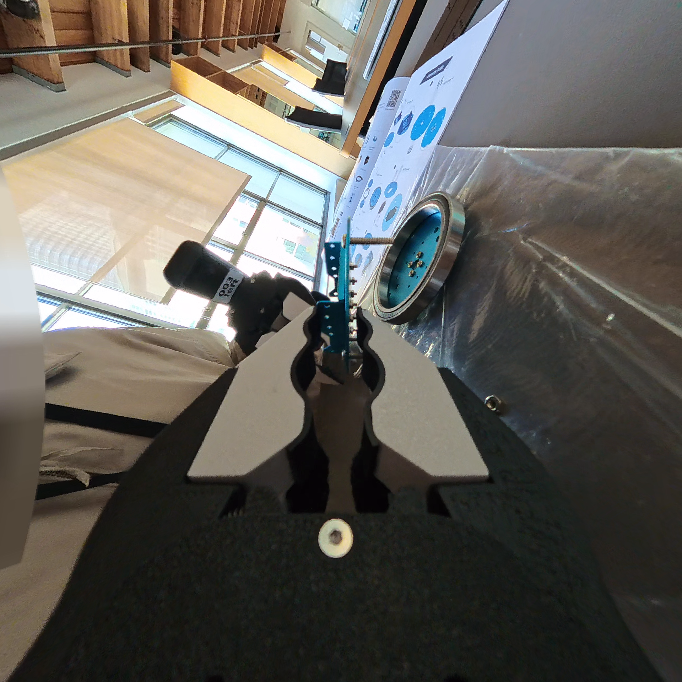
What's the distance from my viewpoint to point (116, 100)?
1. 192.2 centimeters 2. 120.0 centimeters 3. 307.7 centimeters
3

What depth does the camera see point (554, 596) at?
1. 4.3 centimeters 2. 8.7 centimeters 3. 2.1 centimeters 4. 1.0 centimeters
1

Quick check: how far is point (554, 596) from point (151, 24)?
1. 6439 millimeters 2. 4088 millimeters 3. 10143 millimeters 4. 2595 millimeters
1

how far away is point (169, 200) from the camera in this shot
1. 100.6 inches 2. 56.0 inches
1

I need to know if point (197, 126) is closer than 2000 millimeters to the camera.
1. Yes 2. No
2

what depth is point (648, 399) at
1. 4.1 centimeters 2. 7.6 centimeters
2

